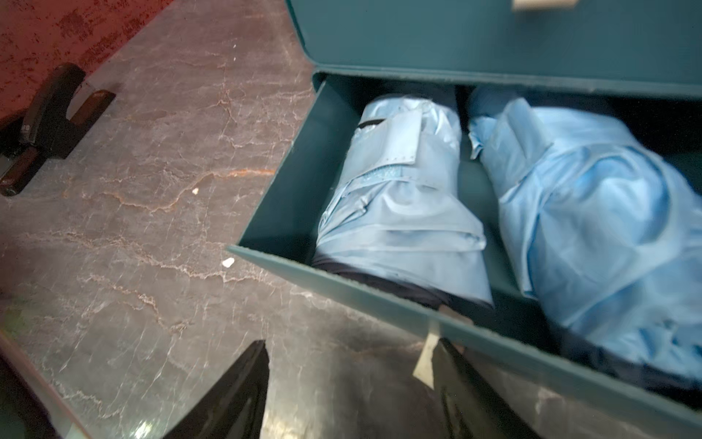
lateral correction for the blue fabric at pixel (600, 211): Right
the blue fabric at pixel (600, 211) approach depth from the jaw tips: 1.8 cm
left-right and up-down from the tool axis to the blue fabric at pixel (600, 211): 9.1 cm right and 4.9 cm up
